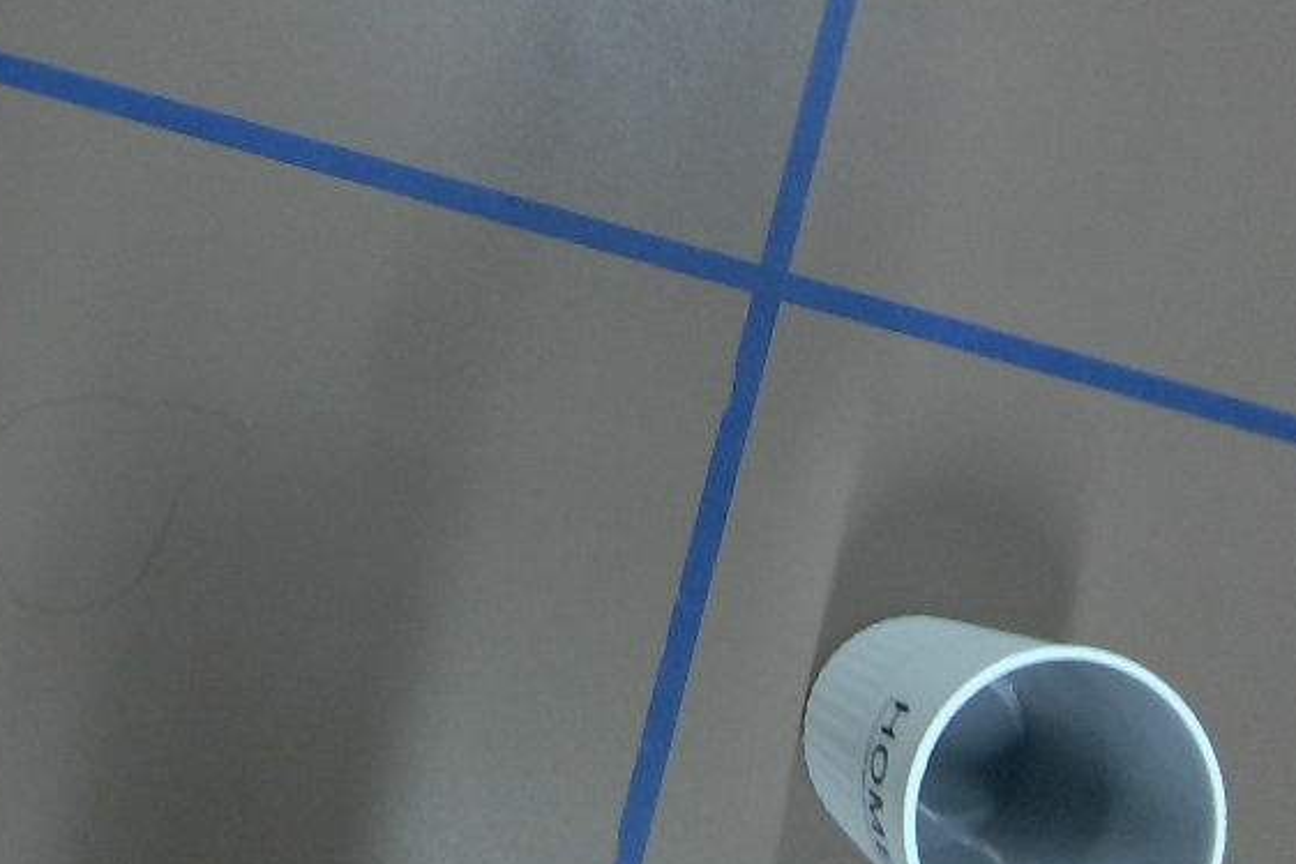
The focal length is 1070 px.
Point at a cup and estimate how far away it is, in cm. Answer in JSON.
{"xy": [1025, 782], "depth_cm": 33.6}
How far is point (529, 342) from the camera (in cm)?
34.3
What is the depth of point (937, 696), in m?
0.26
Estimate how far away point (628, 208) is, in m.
0.35
